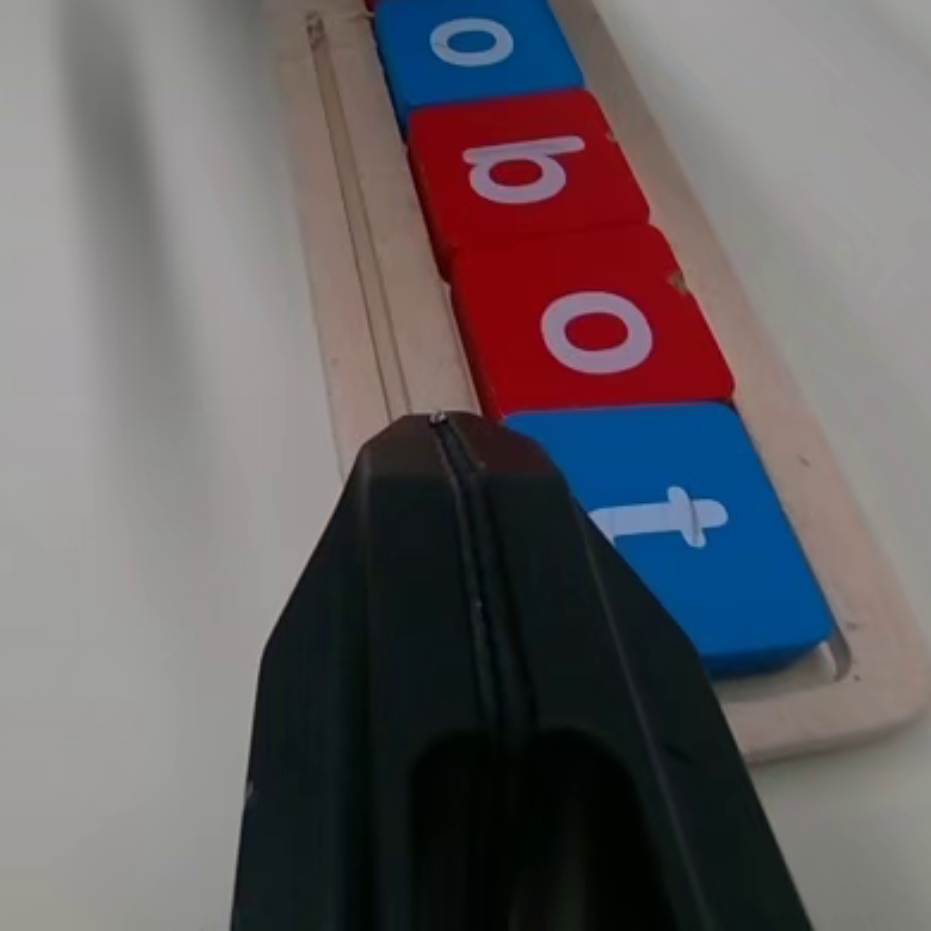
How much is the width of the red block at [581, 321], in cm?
Something like 3.2 cm.
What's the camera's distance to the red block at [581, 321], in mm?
124 mm from the camera.
